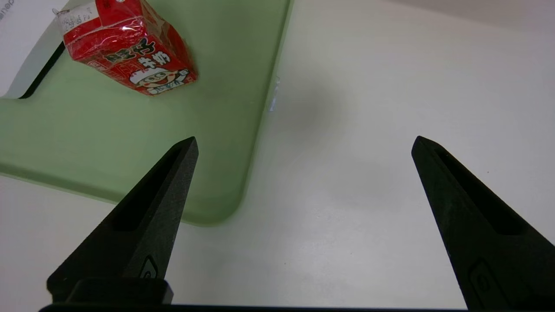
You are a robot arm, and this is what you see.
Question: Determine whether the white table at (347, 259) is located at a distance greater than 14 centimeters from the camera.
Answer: yes

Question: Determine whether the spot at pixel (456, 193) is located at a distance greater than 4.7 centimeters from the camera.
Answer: yes

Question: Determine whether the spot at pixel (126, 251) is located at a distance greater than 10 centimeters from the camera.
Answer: no

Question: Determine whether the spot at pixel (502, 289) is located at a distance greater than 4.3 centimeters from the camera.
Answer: yes

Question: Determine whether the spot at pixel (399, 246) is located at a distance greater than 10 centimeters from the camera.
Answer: yes

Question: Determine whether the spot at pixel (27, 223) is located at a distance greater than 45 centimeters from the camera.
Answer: no

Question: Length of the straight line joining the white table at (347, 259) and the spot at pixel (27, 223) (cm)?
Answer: around 29.0 centimeters

